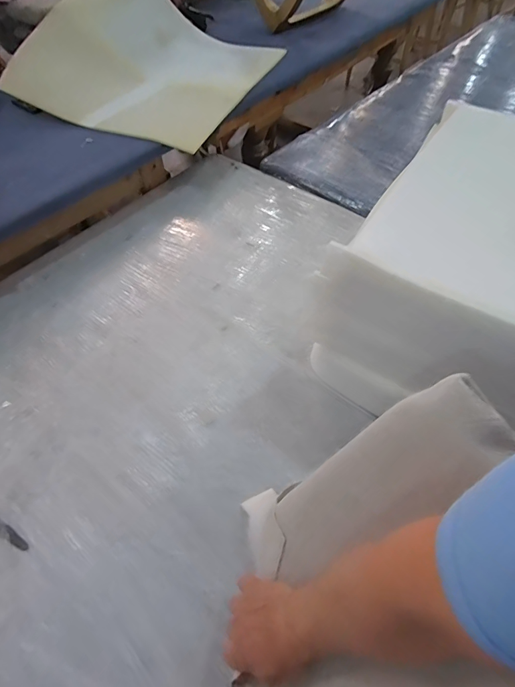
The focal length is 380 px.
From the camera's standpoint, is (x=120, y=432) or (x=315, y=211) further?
(x=315, y=211)

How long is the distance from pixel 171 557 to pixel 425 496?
0.430 metres

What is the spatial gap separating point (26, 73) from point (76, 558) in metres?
1.341

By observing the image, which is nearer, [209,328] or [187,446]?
[187,446]

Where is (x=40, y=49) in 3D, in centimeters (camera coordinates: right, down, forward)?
(-66.7, -90.4, 109.3)

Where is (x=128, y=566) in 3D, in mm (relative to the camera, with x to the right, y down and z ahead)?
(-201, 344, 607)

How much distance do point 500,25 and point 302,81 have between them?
1351mm

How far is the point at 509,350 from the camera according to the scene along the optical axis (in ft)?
1.486

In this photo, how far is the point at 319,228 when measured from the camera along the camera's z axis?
1.024 metres

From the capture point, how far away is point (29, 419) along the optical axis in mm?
741

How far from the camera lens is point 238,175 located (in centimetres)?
118.0

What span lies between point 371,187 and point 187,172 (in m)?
0.566

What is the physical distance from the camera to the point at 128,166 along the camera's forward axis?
3.530 ft

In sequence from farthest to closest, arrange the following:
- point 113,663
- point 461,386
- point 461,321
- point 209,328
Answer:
point 209,328
point 113,663
point 461,321
point 461,386

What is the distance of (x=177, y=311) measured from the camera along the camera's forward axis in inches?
34.96

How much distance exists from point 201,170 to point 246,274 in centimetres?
47.2

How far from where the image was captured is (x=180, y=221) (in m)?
1.050

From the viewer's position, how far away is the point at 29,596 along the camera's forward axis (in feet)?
1.925

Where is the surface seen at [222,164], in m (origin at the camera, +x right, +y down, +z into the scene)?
(-0.117, -0.588, 1.214)

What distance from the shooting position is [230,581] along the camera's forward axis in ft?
1.959

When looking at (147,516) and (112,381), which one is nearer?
(147,516)

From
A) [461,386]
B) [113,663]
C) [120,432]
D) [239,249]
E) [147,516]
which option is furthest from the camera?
[239,249]

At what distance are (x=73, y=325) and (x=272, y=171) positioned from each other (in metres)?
0.763
